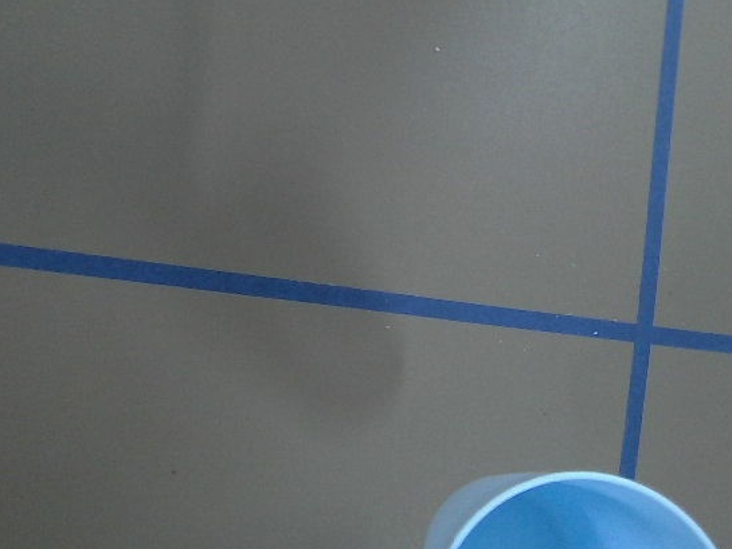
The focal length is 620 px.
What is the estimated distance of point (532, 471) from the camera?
32.6cm

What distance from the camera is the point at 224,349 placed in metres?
0.301

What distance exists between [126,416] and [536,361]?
20.6 cm

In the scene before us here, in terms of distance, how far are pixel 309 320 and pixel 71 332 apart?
0.358 feet

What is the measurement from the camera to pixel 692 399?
0.341m

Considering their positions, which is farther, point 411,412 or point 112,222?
point 411,412

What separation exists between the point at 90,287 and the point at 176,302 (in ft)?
0.127

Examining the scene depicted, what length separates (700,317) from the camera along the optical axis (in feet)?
1.122

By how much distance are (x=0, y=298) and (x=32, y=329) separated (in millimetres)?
19

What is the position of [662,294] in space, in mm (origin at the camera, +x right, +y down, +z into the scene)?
(163, 11, 338)

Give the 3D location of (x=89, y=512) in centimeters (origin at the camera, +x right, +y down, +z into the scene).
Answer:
(-12.9, 11.1, 29.1)

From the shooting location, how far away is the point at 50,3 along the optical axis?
290mm

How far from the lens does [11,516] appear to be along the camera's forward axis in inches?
11.24

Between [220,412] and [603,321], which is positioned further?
[603,321]

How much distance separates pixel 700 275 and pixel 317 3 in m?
0.251

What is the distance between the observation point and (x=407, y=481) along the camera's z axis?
1.034 feet

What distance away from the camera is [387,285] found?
1.031 feet

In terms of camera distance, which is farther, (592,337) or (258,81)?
(592,337)

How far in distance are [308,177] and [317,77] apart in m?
0.050

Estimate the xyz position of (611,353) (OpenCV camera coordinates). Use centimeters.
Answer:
(13.3, 4.3, 33.3)

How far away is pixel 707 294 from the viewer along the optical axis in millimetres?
343
